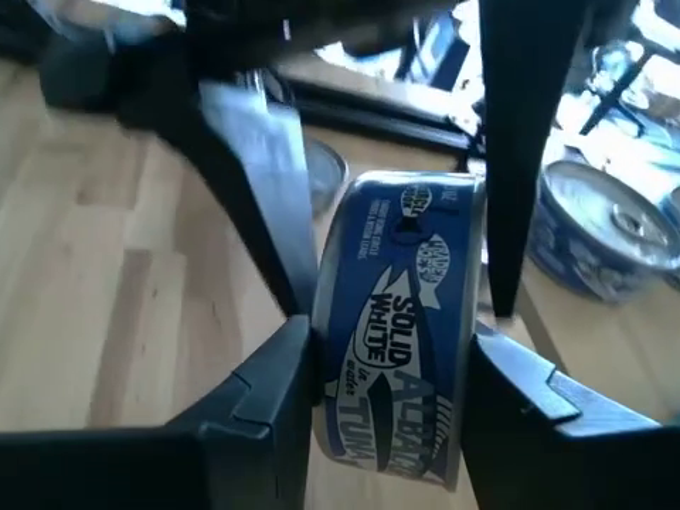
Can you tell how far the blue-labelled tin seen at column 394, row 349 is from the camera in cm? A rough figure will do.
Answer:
9
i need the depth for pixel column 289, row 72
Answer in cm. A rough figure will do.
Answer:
58
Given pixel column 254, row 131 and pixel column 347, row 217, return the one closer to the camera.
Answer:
pixel column 347, row 217
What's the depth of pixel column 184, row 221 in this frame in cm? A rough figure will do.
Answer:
38
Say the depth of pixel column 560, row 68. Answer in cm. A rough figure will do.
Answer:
9
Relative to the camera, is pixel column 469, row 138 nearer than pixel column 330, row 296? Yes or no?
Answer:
No.
